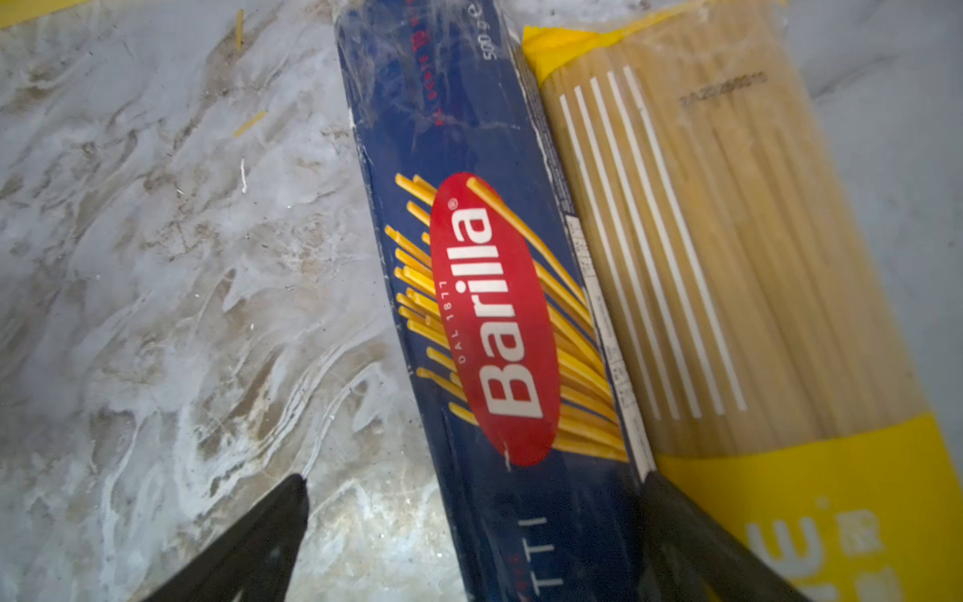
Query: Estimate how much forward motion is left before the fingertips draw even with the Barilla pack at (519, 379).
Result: 1.4 centimeters
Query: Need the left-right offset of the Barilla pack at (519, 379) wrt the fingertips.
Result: 1.4 centimeters to the right
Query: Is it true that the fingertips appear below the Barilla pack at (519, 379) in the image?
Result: yes
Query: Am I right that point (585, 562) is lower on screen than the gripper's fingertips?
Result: yes
